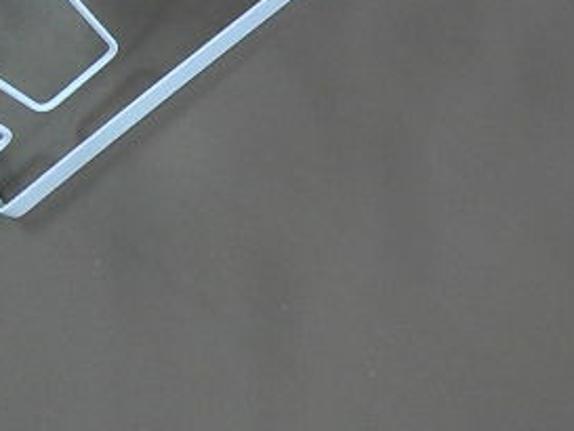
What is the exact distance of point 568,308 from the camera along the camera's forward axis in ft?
1.272

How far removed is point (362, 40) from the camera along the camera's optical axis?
1.413 feet

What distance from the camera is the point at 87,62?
0.464m

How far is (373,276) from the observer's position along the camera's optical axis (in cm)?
41.2

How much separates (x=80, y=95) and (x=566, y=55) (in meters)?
0.219

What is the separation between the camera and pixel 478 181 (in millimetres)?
407

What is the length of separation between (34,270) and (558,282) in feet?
0.753

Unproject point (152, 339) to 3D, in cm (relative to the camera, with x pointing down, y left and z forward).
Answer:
(5.3, 5.7, 43.4)

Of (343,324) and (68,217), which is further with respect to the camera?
(68,217)

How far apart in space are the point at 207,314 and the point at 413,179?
0.105m

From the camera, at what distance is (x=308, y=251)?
422 mm

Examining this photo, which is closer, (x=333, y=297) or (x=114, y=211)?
(x=333, y=297)

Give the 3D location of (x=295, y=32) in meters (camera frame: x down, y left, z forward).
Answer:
(-0.082, -0.004, 0.440)

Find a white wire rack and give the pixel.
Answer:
(91, 9)

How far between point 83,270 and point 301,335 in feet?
0.339

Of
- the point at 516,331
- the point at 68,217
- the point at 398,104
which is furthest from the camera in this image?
the point at 68,217

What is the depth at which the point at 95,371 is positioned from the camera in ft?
1.437

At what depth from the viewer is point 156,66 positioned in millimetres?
454
